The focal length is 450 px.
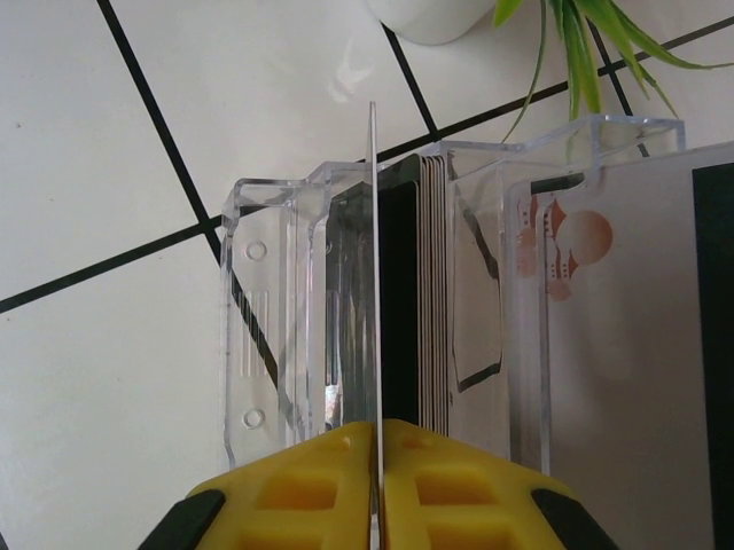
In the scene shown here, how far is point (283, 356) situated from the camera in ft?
0.551

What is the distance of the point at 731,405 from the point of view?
0.281 ft

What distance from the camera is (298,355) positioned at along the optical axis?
169 mm

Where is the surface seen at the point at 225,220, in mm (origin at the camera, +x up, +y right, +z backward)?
(22, -52, -167)

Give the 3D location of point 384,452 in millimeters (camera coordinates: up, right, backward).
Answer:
(-29, 3, -75)

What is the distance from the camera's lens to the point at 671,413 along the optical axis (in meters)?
0.095

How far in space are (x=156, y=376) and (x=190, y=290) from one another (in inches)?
1.27

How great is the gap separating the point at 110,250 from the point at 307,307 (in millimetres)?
72

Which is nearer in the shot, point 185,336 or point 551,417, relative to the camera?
point 551,417

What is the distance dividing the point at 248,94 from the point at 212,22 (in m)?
0.030

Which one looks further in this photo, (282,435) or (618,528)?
(282,435)

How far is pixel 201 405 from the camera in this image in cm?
16.1

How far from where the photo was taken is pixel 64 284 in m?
0.153

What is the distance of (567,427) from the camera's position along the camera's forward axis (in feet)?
0.354

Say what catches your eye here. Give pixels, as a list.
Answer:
- clear tray (270, 344)

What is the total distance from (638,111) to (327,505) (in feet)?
0.767

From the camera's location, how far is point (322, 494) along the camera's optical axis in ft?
0.229
